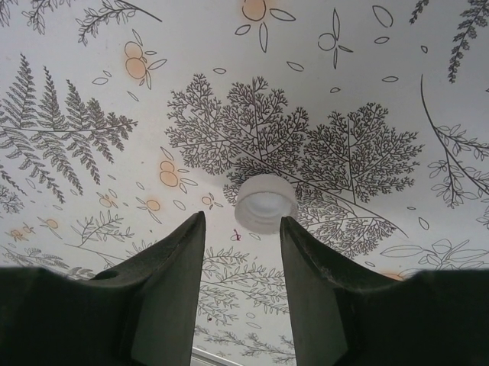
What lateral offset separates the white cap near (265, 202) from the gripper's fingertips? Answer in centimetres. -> 1.2 centimeters right or so.
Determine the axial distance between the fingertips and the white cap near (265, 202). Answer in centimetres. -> 1.1 centimeters forward.
